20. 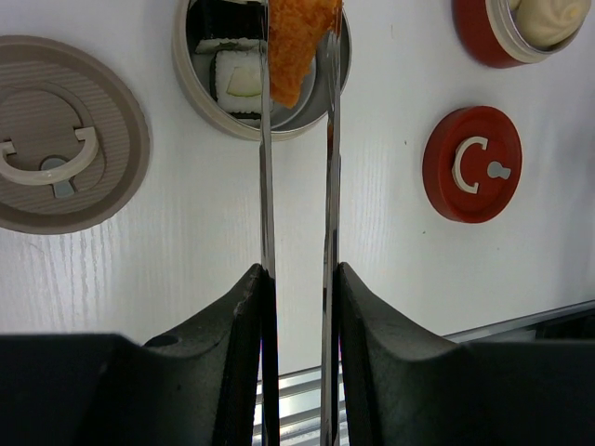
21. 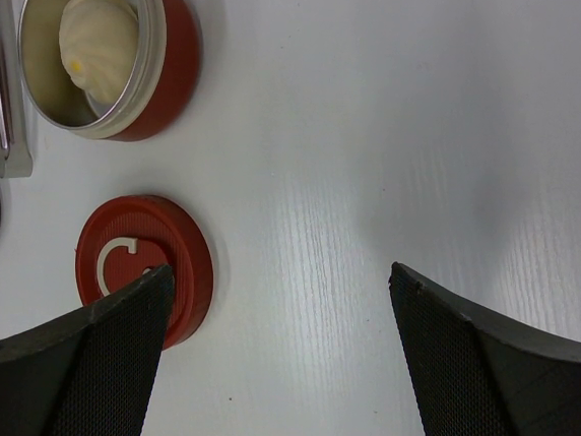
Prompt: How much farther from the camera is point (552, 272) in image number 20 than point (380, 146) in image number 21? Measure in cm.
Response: 24.0 cm.

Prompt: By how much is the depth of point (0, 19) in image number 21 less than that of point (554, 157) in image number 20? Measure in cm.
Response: 10.3 cm.

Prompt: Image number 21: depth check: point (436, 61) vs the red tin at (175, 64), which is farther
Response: The red tin at (175, 64).

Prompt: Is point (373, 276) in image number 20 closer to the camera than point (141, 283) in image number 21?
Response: No.

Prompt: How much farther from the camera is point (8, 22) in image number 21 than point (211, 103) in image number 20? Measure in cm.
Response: 11.4 cm.

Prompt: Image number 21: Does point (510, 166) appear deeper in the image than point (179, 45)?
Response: No.

